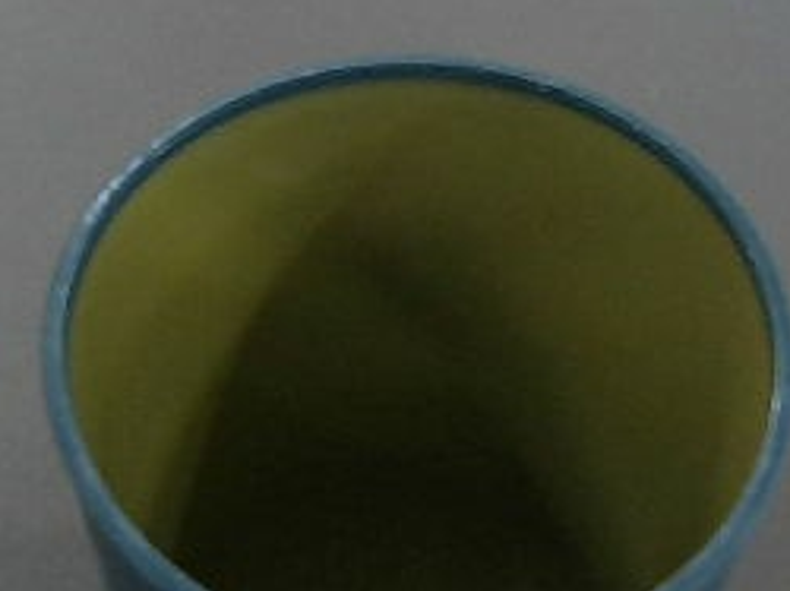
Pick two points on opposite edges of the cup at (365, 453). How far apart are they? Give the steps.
Actual size ≈ 7.3 cm
Endpoints: (64, 453), (782, 453)
Size in pixels = 782 − 64 = 718 px
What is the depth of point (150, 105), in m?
0.342
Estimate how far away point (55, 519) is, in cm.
25.3
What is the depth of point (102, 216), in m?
0.164
